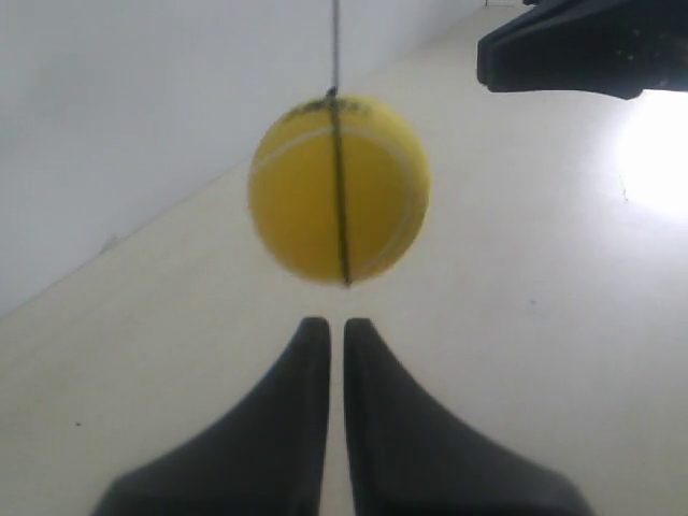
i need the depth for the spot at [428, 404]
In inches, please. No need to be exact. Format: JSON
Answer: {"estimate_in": 3}
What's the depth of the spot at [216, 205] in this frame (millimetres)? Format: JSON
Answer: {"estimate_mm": 554}
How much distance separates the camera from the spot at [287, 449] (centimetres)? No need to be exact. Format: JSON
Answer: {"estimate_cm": 6}
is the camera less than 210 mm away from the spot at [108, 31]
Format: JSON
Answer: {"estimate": false}
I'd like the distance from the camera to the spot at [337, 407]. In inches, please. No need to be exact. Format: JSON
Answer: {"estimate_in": 4}
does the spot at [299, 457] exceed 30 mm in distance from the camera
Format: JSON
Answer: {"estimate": true}
